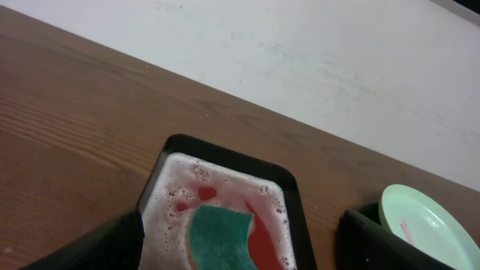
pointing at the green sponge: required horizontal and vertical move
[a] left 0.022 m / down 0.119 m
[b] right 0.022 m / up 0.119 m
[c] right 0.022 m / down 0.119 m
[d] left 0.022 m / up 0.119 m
a
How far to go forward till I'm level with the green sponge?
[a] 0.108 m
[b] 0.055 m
a
